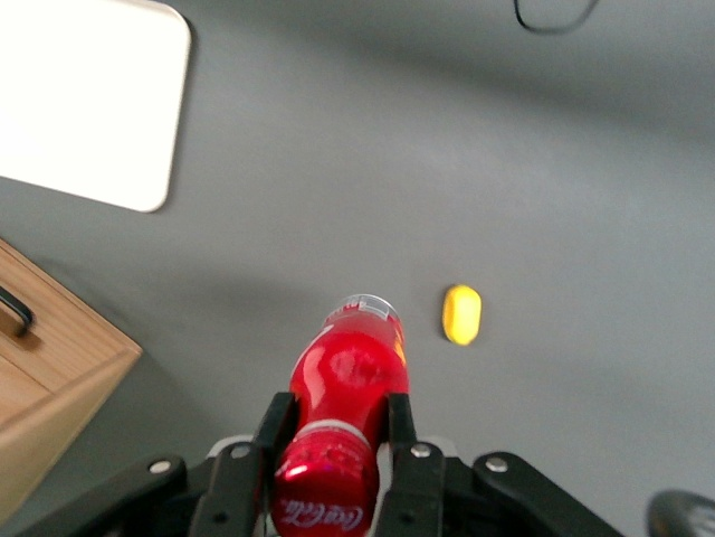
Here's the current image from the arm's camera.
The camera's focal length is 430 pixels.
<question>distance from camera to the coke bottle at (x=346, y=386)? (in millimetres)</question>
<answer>The estimated depth of the coke bottle at (x=346, y=386) from the camera is 141 millimetres.</answer>
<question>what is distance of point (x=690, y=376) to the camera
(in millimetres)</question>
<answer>Point (x=690, y=376) appears at a camera distance of 600 millimetres.</answer>
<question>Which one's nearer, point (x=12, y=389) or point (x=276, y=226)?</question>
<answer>Between point (x=12, y=389) and point (x=276, y=226), the lens is nearest to point (x=12, y=389).</answer>
